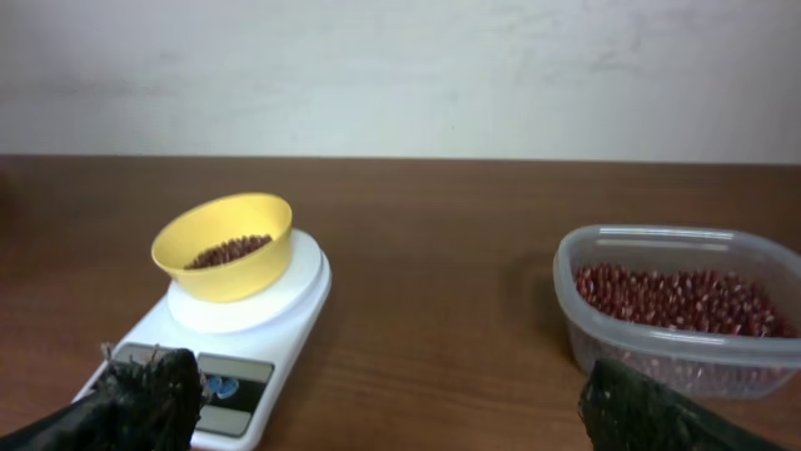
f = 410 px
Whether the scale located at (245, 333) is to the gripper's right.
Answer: No.
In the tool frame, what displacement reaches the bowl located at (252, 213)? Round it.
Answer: The hand-frame displacement from the fingertips to the bowl located at (252, 213) is 0.15 m to the left, 0.09 m down and 0.30 m forward.
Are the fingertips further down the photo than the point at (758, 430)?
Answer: No.
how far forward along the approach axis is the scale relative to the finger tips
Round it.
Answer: Still 0.19 m.
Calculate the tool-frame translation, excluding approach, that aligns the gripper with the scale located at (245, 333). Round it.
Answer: It's 0.13 m to the left and 0.15 m down.
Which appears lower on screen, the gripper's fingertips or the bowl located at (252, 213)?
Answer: In the picture, the gripper's fingertips appear lower than the bowl located at (252, 213).
